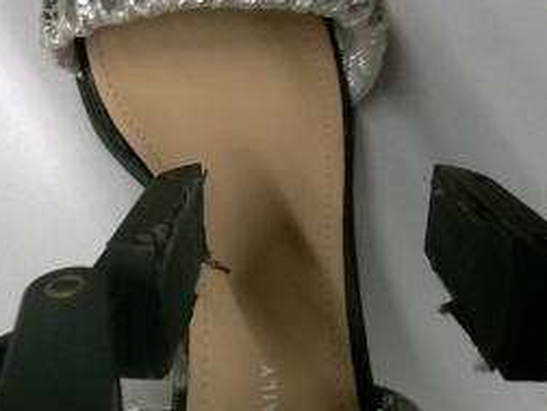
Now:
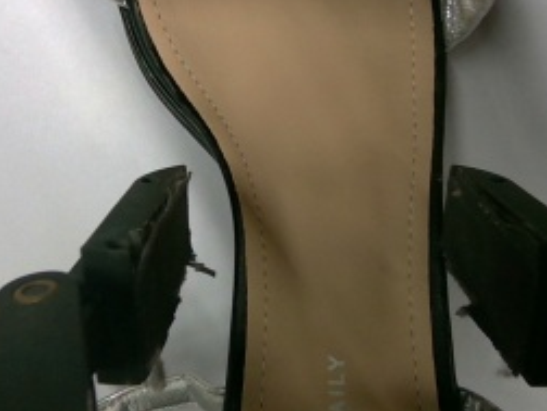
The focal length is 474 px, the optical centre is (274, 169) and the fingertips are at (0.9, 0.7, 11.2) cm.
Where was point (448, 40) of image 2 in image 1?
[352, 96]
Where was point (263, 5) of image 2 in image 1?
[198, 72]
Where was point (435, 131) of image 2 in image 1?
[345, 171]
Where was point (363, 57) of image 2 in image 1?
[282, 111]
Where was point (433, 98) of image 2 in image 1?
[343, 144]
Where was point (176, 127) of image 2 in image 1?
[127, 178]
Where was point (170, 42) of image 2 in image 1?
[120, 105]
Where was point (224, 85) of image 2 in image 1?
[167, 140]
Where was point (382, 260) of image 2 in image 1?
[304, 279]
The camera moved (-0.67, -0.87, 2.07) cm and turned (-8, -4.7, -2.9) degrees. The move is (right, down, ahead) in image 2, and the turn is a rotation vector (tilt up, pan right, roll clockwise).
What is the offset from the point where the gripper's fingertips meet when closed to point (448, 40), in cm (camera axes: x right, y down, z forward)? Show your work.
In image 1: (352, 96)
Lens distortion: small
With the camera's turn undone = (352, 96) rotated by (8, 4.7, 2.9) degrees = (401, 30)
Disparity in x = 401 - 448 = -47 px
Pixels from centre = 401 - 274 = 127 px
Depth = (focal length * move right - pixels from centre * move ahead) / disparity = (474 * (-0.67) - 127 * 2.07) / (-47) = (-317.58 - 262.89) / (-47) = -580.47 / (-47) = 12.4 cm
Right of the camera = (x - centre x) * depth / focal length = (448 - 274) * 12.4 / 474 = 4.6 cm
Down from the camera = (y - centre y) * depth / focal length = (40 - 169) * 12.4 / 474 = -3.4 cm
Offset = (right, down, depth) - fingertips = (4.6, -3.4, 12.4) - (0.9, 0.7, 11.2) = (3.7, -4.1, 1.2) cm
Is that point where the fingertips would close? no
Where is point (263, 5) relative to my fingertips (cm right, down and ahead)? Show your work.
In image 1: (198, 72)
Lens distortion: small
With the camera's turn undone = (198, 72) rotated by (8, 4.7, 2.9) degrees = (242, -1)
Disparity in x = 242 - 263 = -21 px
Pixels from centre = 242 - 274 = -32 px
Depth = (focal length * move right - pixels from centre * move ahead) / disparity = (474 * (-0.67) - (-32) * 2.07) / (-21) = (-317.58 - (-66.24)) / (-21) = -251.34 / (-21) = 12.0 cm
Right of the camera = (x - centre x) * depth / focal length = (263 - 274) * 12.0 / 474 = -0.3 cm
Down from the camera = (y - centre y) * depth / focal length = (5 - 169) * 12.0 / 474 = -4.2 cm
Offset = (right, down, depth) - fingertips = (-0.3, -4.2, 12.0) - (0.9, 0.7, 11.2) = (-1.2, -4.9, 0.8) cm
Is that point where the fingertips would close? no
